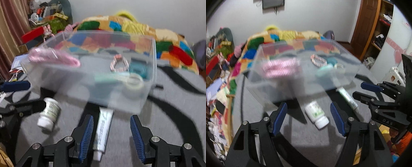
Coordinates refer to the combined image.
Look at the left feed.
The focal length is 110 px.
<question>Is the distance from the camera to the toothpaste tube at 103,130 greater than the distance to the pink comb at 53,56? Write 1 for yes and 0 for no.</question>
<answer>0</answer>
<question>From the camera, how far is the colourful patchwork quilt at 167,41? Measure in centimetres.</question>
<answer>59.9 centimetres</answer>
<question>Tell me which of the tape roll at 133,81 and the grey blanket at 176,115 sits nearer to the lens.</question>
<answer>the tape roll</answer>
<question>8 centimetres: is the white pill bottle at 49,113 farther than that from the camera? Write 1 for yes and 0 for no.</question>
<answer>1</answer>
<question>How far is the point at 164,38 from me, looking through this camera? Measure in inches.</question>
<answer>24.8 inches</answer>
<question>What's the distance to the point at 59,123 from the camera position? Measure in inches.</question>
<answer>6.5 inches</answer>
